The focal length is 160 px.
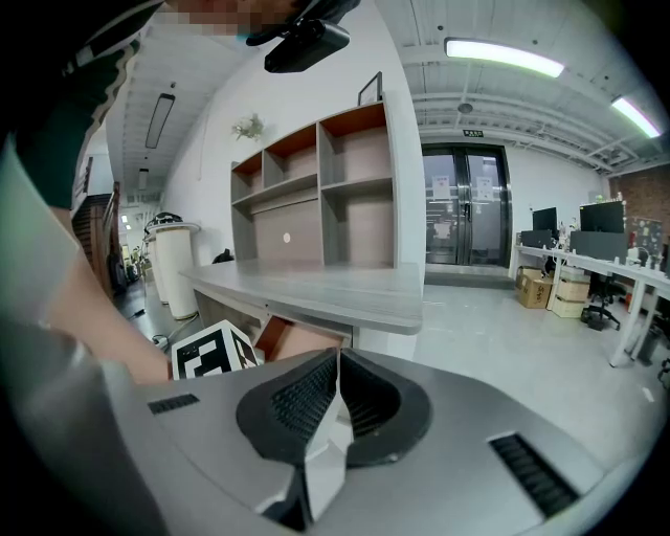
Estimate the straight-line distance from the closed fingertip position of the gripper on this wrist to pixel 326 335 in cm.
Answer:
23.8

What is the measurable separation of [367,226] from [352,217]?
0.257 feet

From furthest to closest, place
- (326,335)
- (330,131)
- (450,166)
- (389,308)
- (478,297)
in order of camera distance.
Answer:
(450,166) → (478,297) → (330,131) → (326,335) → (389,308)

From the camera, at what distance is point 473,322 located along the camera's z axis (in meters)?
1.53

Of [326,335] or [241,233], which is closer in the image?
[326,335]

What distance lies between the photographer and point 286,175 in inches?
29.42

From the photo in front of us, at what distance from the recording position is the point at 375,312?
0.19m

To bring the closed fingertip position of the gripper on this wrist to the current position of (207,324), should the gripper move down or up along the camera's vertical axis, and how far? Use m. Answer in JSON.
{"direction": "down", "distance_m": 0.256}

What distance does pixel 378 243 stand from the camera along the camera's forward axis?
0.61 meters

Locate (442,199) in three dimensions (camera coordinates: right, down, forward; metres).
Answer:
(1.965, -1.336, 2.566)

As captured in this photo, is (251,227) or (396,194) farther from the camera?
(251,227)

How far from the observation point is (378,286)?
0.993ft

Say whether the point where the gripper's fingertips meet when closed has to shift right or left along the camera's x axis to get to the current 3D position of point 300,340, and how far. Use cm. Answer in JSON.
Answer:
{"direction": "left", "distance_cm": 8.1}

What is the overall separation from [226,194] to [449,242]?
11.312ft

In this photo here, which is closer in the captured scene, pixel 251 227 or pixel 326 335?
pixel 326 335

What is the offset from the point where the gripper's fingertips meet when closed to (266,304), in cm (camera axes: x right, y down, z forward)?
(-11.9, 0.7, 14.9)

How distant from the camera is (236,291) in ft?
0.98

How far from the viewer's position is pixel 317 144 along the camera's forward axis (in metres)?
0.50

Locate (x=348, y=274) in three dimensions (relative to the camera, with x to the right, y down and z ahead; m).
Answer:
(0.023, 0.014, 0.407)

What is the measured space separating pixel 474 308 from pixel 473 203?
1.99m

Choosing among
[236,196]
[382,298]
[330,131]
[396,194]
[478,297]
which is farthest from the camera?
[478,297]

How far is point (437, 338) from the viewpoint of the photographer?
4.703ft

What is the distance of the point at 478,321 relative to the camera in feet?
5.00

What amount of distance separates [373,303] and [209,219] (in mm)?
1721

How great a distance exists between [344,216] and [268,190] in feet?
1.24

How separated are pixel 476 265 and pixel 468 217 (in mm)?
933

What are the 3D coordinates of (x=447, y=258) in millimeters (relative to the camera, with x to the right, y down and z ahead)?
(2119, -222, 2746)
